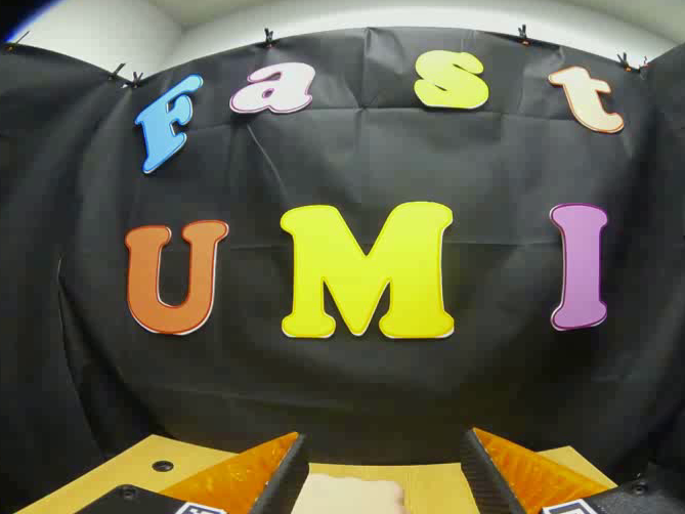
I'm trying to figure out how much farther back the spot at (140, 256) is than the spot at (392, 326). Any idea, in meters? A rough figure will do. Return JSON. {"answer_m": 0.11}
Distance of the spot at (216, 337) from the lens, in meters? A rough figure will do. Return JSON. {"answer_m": 0.63}
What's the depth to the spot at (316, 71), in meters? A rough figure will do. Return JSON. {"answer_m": 0.72}
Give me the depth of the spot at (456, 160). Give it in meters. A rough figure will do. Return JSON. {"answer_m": 0.62}
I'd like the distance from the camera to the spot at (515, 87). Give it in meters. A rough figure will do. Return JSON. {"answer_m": 0.64}
